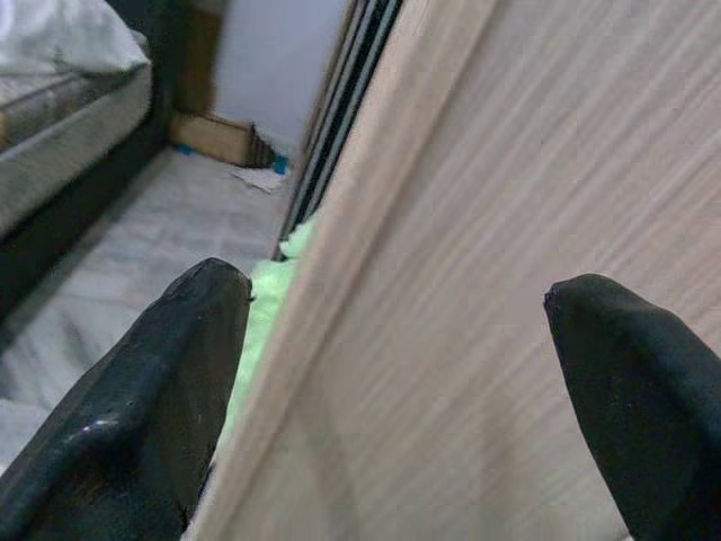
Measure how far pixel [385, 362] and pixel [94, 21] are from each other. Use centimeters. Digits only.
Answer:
107.0
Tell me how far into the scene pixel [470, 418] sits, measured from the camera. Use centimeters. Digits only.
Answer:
18.2
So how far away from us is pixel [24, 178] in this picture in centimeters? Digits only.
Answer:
82.6
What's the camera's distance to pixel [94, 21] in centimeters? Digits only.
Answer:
92.6
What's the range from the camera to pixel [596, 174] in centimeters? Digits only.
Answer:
12.3
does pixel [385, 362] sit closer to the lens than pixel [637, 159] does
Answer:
no
